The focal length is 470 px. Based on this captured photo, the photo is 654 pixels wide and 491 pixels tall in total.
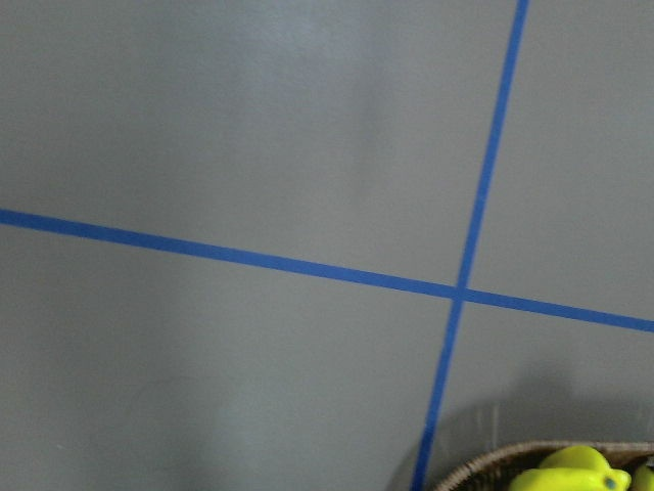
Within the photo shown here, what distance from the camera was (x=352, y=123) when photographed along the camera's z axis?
35.6 cm

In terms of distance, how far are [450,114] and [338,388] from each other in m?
0.23

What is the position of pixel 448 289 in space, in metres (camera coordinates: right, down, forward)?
(0.097, 0.037, 0.377)

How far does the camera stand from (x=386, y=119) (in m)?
0.36

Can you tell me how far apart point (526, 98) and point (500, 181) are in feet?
0.23

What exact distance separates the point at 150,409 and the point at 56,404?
0.06 m

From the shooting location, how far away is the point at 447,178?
1.223 ft

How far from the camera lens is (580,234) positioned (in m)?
0.40

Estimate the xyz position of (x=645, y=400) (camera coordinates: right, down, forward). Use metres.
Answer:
(0.284, 0.140, 0.419)

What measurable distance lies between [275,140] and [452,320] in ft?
0.65

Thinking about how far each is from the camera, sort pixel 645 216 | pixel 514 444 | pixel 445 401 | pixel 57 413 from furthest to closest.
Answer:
pixel 645 216
pixel 445 401
pixel 514 444
pixel 57 413

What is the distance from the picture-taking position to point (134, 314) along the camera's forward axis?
0.33 meters

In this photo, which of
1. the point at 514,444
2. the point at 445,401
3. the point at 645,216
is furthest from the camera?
the point at 645,216

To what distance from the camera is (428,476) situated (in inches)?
15.00

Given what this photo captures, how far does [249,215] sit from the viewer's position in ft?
1.13

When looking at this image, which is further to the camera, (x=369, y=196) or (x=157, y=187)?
(x=369, y=196)

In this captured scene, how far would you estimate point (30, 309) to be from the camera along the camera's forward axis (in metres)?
0.32

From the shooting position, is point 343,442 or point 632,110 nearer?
point 343,442

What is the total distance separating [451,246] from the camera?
1.233 feet

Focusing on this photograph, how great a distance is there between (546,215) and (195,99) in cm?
29.1

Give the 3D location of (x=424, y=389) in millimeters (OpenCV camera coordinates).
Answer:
(78, 116, 377)

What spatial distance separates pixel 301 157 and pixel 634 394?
0.36 meters

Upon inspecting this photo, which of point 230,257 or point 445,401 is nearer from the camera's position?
point 230,257
